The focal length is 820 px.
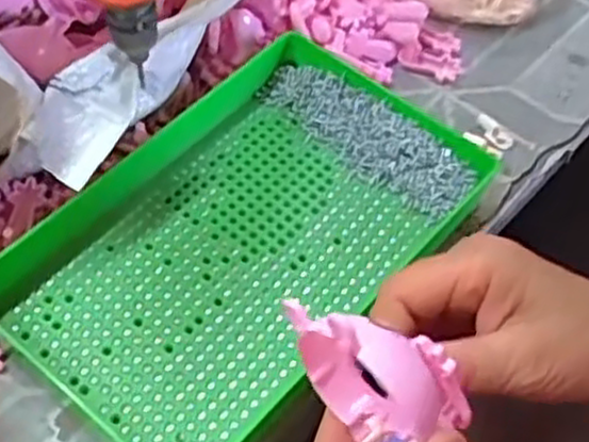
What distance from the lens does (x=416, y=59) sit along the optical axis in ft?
1.71

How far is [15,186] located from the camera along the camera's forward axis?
0.42m

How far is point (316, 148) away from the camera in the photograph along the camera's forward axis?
46.6 centimetres

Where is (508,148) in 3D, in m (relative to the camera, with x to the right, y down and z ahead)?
(0.125, -0.042, 0.492)

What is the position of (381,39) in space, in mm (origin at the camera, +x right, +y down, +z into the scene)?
(53, -111, 516)

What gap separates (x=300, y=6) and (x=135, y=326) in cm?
22.1

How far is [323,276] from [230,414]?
0.09 m

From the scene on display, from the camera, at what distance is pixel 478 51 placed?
52.9 centimetres

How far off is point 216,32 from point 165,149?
0.08 metres

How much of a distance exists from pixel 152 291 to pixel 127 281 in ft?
0.05

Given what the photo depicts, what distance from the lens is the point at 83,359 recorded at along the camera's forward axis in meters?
0.38

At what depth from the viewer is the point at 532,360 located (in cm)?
31.7

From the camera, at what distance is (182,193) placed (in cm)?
44.2

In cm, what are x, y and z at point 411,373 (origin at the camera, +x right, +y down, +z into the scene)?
(3.9, 5.2, 28.0)

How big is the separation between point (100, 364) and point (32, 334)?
0.04 metres

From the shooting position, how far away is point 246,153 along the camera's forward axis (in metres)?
0.46

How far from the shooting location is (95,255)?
0.41 m
